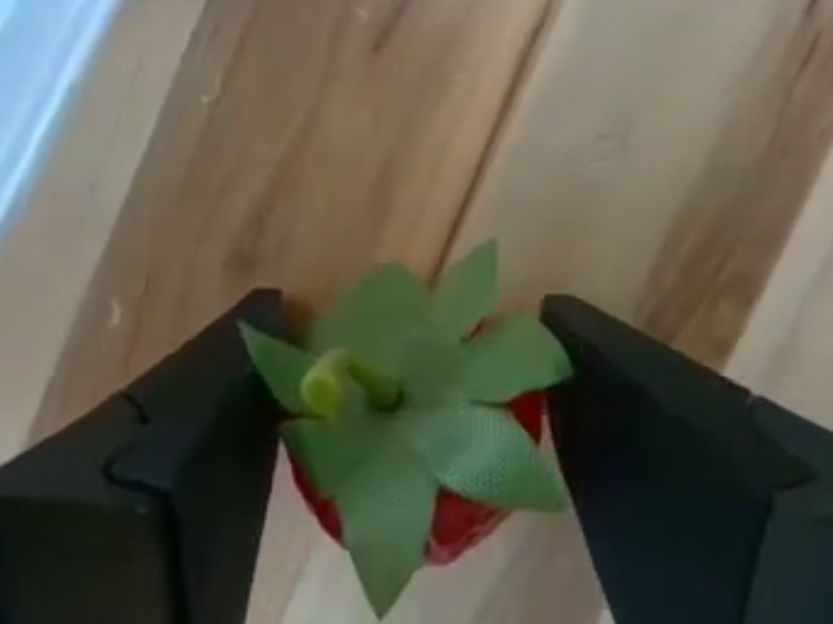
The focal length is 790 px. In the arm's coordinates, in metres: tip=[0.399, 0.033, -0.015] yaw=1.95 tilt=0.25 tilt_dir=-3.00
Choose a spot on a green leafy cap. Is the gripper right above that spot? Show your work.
Green leafy cap: at (411, 411)
Going straight down, the gripper lands at: (429, 337)
Offset right in the image ≈ -0.005 m
Offset up in the image ≈ -0.002 m
Image right, in the arm's axes = (cos(yaw), sin(yaw)) = (cos(1.95), sin(1.95)) = (-0.370, 0.929)
Image up, in the arm's axes = (-sin(yaw), cos(yaw)) = (-0.929, -0.370)
Move = offset right × image right + offset up × image up = -0.005 × (-0.370, 0.929) + (-0.002) × (-0.929, -0.370) = (0.004, -0.004) m
New position = tip + move = (0.399, 0.033) + (0.004, -0.004) = (0.403, 0.029) m
Length of the move = √(0.004² + (-0.004)²) = 0.006 m
Lined up (within 0.02 m)? 0.006 < 0.02, so yes
